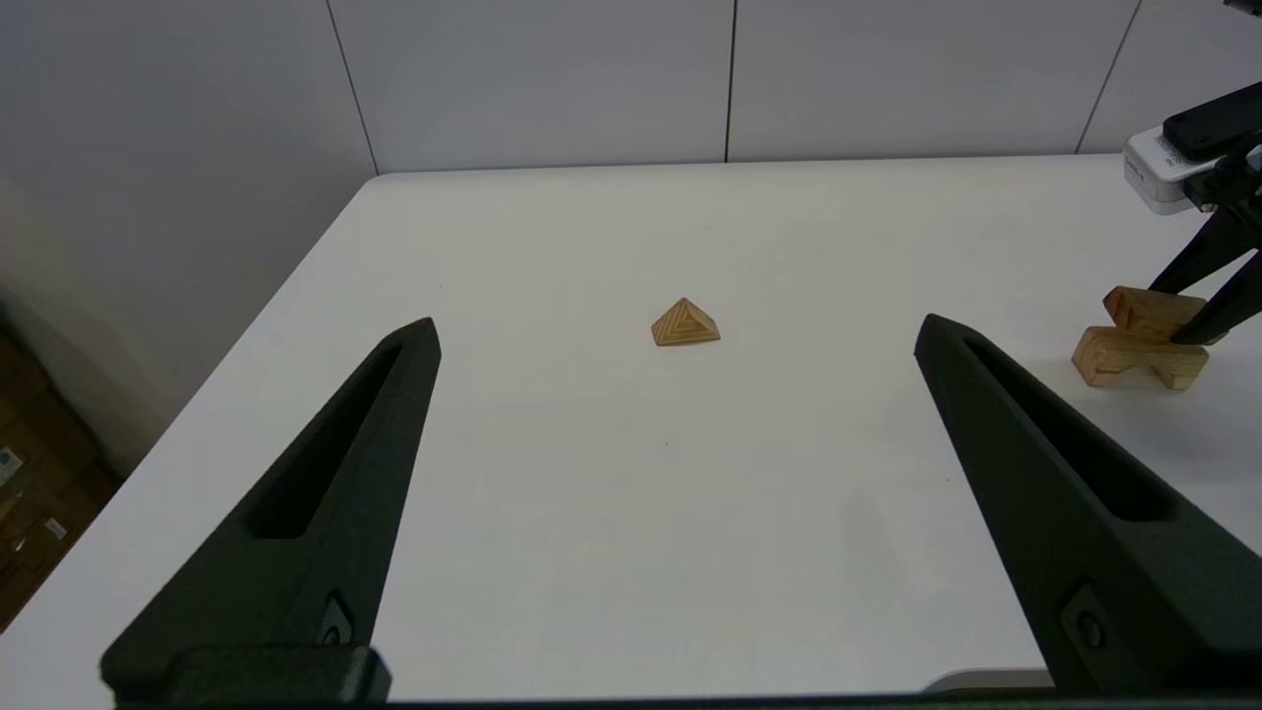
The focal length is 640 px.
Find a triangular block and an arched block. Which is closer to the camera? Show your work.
Triangular block: pixel (685, 322), depth ≈ 46.0 cm
Arched block: pixel (1135, 358), depth ≈ 39.8 cm
Comparison: 39.8 < 46.0
Answer: arched block
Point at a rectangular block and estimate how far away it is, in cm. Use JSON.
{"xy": [1143, 308], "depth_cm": 39.2}
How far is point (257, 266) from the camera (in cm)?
80.7
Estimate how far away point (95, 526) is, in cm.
34.9
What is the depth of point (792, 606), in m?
0.305
